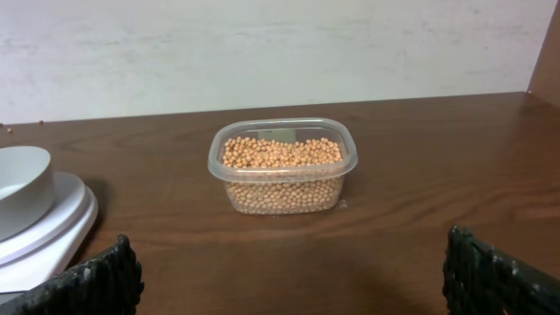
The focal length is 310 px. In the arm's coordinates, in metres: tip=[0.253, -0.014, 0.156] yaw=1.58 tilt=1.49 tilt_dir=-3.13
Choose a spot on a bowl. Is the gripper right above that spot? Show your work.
Bowl: pixel (16, 170)
Where the gripper would land: below the picture
Gap right in the picture ≈ -0.300 m
Gap up in the picture ≈ 0.218 m
Picture right, in the arm's axes = (cos(yaw), sin(yaw)) = (cos(1.58), sin(1.58)) = (-0.009, 1.000)
Picture up, in the arm's axes = (-sin(yaw), cos(yaw)) = (-1.000, -0.009)
Move = gap right × picture right + gap up × picture up = -0.300 × (-0.009, 1.000) + 0.218 × (-1.000, -0.009) = (-0.215, -0.302) m
Target = tip + move = (0.253, -0.014) + (-0.215, -0.302) = (0.038, -0.316) m
Distance to move = √((-0.215)² + (-0.302)²) = 0.371 m
Lined up (within 0.02 m)? 0.371 ≥ 0.02, so no
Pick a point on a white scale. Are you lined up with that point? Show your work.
White scale: pixel (25, 259)
Where the gripper would land: below the picture
Gap right in the picture ≈ -0.243 m
Gap up in the picture ≈ 0.130 m
Picture right, in the arm's axes = (cos(yaw), sin(yaw)) = (cos(1.58), sin(1.58)) = (-0.009, 1.000)
Picture up, in the arm's axes = (-sin(yaw), cos(yaw)) = (-1.000, -0.009)
Move = gap right × picture right + gap up × picture up = -0.243 × (-0.009, 1.000) + 0.130 × (-1.000, -0.009) = (-0.128, -0.244) m
Target = tip + move = (0.253, -0.014) + (-0.128, -0.244) = (0.125, -0.258) m
Distance to move = √((-0.128)² + (-0.244)²) = 0.276 m
Lined up (within 0.02 m)? 0.276 ≥ 0.02, so no
